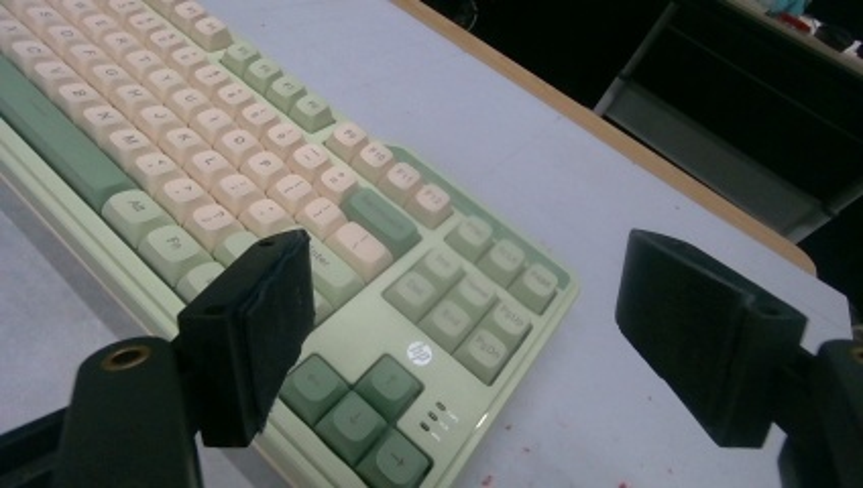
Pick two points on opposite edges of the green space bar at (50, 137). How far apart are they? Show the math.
Actual size ≈ 1.8 cm
Edge pixels: (36, 152), (68, 120)
Apparent size = √((68 - 36)² + (152 - 120)²) = 45 px
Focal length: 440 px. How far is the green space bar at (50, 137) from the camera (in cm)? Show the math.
Depth = focal length · actual size / apparent size = 440 · 1.8 / 45 = 17.6 cm
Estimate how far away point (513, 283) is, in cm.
20.8
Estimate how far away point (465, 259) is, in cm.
21.1
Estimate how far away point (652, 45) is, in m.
1.420
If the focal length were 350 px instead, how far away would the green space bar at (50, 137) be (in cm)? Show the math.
Depth = focal length · actual size / apparent size = 350 · 1.8 / 45 = 14.0 cm
